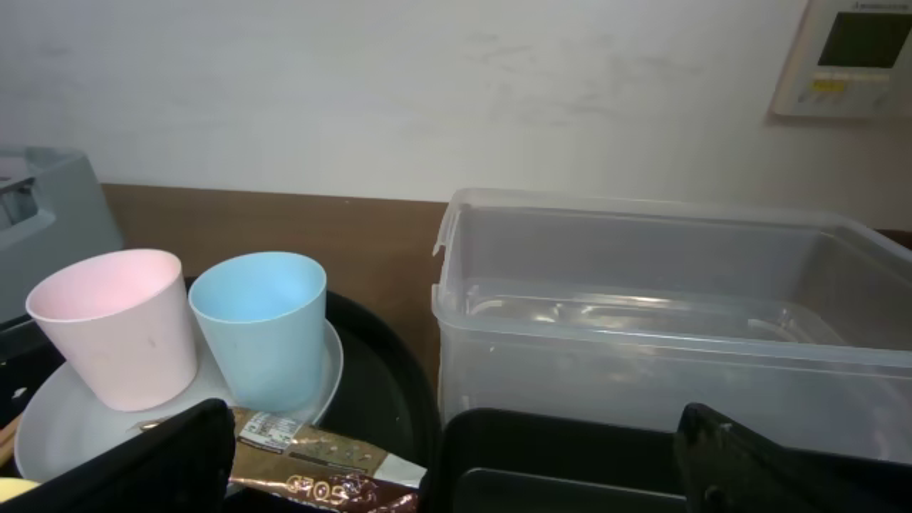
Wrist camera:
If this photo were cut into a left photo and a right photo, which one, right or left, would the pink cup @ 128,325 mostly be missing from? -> Right
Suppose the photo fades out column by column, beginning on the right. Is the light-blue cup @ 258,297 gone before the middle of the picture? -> No
